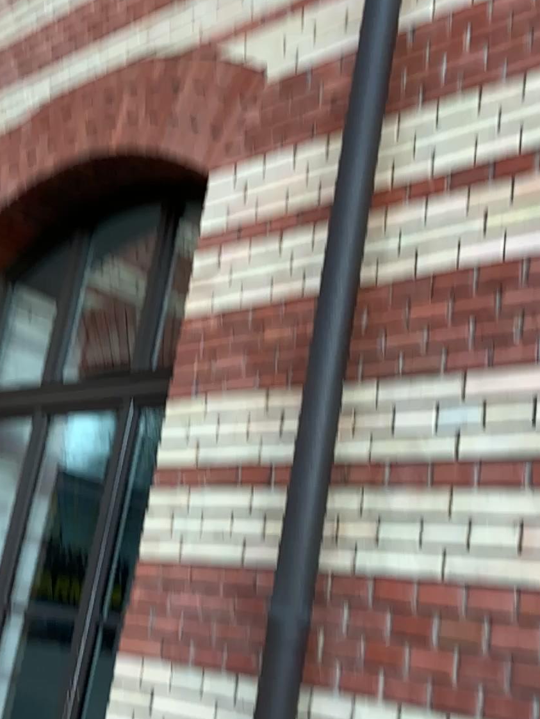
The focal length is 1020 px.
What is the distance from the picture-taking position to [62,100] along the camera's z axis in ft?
14.6

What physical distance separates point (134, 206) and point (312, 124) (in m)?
1.16

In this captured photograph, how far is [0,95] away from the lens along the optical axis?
5.08 meters

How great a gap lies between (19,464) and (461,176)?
2.46 m

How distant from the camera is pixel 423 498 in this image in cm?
239

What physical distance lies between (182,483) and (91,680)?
83 cm

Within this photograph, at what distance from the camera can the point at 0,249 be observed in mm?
4573

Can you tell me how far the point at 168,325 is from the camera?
3.80 m

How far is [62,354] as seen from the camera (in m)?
4.32

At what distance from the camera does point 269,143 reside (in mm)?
3310

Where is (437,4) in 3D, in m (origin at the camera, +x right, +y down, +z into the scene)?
(0.47, -1.00, 2.93)

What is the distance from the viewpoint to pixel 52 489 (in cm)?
417

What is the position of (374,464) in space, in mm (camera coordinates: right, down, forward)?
(260, 263, 2515)

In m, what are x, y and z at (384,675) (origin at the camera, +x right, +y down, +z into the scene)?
(0.26, 0.72, 2.28)

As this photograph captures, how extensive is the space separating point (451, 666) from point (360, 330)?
2.99 feet

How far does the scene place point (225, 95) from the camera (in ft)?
11.8
